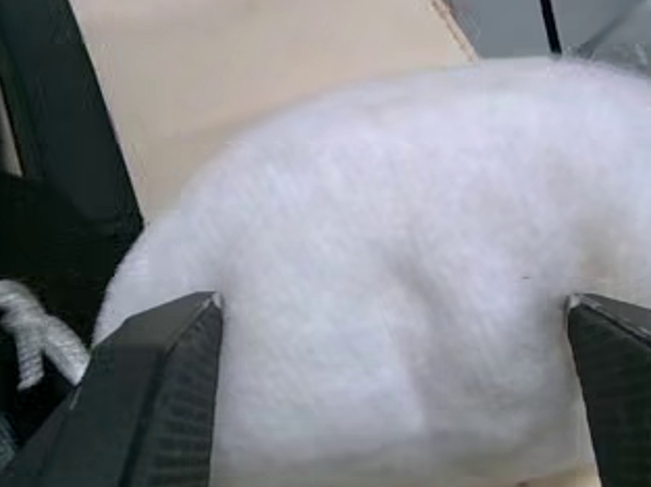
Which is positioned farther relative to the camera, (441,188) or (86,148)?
(86,148)

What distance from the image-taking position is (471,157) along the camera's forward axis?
0.10 m

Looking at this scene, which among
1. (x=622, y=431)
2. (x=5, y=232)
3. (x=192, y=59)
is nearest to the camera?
(x=622, y=431)

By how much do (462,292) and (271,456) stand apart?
3.0cm

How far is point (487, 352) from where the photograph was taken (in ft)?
0.32

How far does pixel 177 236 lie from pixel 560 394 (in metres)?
0.05

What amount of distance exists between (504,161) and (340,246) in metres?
0.02

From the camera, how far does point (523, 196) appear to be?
0.10 meters

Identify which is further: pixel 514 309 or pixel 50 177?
pixel 50 177

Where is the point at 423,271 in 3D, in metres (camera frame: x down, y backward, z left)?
(0.003, -0.098, -0.012)

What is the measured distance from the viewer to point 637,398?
8.0 centimetres

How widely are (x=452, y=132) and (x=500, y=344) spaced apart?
0.087ft

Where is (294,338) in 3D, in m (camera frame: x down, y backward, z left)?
(0.011, -0.099, 0.004)

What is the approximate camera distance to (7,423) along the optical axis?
4.00 inches

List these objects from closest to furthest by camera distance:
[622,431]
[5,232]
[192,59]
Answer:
[622,431] → [5,232] → [192,59]

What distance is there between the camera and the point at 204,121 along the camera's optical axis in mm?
169

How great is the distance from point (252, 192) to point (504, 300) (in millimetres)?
33

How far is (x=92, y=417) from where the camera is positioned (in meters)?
0.07

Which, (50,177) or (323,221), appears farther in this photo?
(50,177)

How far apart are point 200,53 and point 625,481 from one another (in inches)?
5.33

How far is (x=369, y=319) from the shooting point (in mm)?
99

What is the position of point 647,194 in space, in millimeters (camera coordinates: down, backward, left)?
(-6, -100, -39)

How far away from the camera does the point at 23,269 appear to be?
114 mm
